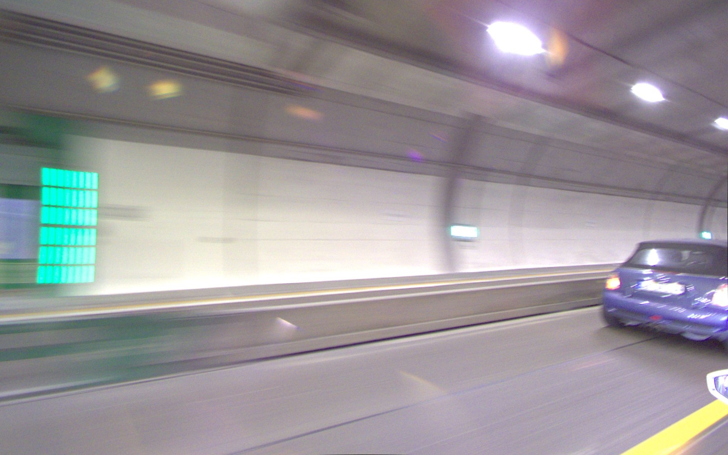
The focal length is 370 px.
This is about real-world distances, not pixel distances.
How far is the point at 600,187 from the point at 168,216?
654 inches

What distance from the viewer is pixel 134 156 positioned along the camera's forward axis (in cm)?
763

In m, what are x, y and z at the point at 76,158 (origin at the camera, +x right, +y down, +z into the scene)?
(-5.58, -1.33, 7.18)

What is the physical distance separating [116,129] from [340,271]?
5780 mm

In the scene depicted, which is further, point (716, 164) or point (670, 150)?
point (716, 164)

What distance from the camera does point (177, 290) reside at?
7796 mm

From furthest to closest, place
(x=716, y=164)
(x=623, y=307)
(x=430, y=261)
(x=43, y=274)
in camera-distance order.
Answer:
(x=716, y=164), (x=430, y=261), (x=43, y=274), (x=623, y=307)

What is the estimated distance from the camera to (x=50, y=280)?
794 centimetres

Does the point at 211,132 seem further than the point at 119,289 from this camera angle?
Yes

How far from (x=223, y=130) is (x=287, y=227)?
265cm

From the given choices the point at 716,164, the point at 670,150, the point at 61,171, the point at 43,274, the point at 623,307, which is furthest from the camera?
the point at 716,164

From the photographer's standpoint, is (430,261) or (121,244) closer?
(121,244)

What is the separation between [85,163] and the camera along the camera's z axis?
7.25m

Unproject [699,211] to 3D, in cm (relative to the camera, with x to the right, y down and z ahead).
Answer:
(1956, -108, 2193)

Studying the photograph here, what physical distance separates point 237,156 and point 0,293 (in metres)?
5.16

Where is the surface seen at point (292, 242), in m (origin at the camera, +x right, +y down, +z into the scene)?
(-1.88, 0.30, 9.47)

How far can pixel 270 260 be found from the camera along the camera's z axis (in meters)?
9.09

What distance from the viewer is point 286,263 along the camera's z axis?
30.4ft

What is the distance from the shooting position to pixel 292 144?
29.8 ft

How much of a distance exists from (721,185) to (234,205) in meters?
27.3

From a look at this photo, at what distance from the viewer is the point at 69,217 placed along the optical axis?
23.7 feet

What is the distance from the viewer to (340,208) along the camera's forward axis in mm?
10164

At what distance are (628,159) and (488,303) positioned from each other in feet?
46.1
